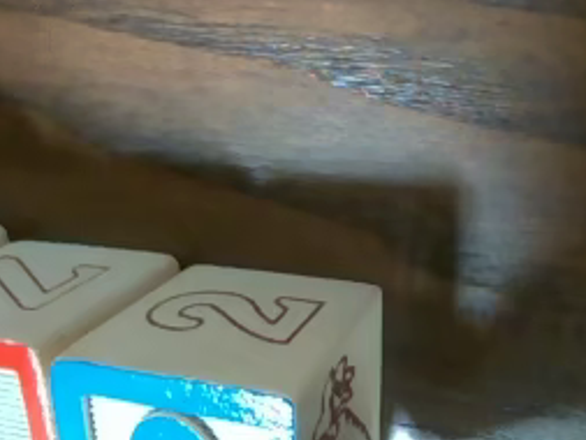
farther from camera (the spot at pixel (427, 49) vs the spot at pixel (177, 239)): spot at pixel (177, 239)
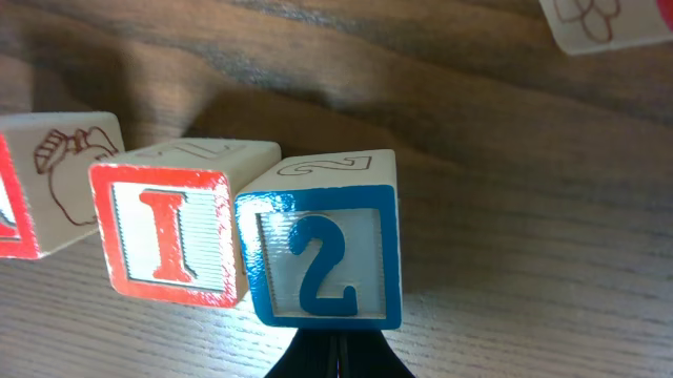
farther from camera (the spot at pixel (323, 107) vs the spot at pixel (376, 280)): spot at pixel (323, 107)
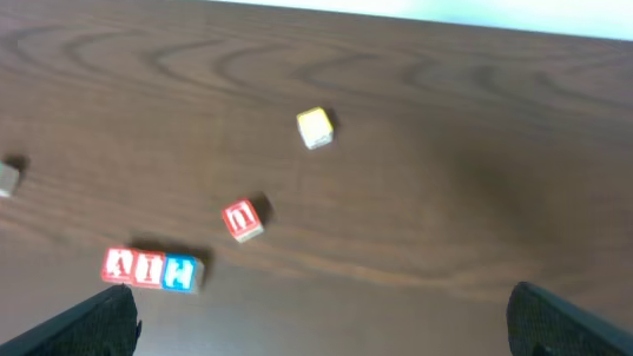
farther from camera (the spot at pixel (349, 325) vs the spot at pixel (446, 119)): spot at pixel (446, 119)
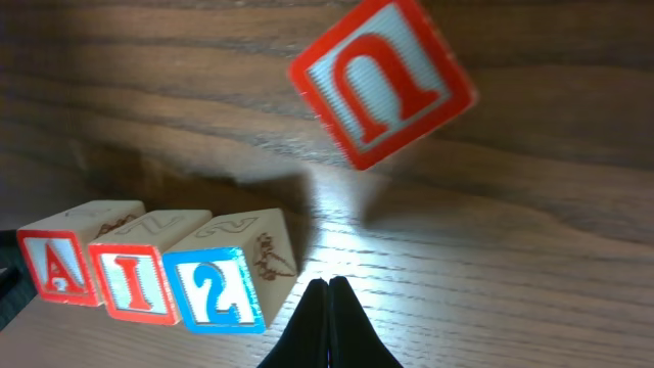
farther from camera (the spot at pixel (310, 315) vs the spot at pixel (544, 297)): spot at pixel (544, 297)
